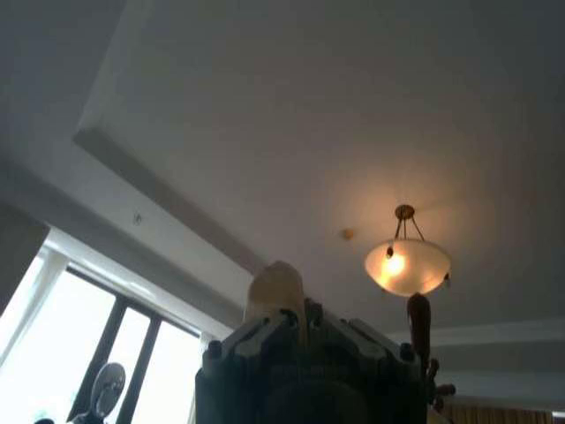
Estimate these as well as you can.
1. What distance separates the lit bowl lamp at pixel (406, 265) from the camera in feet? No need to be exact. Just the number.
6
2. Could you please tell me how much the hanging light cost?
Sorry, the photo can't show that.
3. Is the spot at pixel (419, 327) farther from the camera than the surface at (515, 146)?
No.
4. what is distance of the surface at (531, 390) to the camera
[feet] No need to be exact. Just the number.
12
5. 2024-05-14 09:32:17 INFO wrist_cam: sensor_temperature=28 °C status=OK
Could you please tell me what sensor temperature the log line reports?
The log line reports a sensor temperature of 28 °C.
6. In this picture, how far from the camera is the surface at (109, 122) in feet? No need to be exact. Just the number.
7
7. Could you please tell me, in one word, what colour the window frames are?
Black
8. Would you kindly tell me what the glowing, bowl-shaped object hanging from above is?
It is a ceiling light with a bowl-shaped shade.
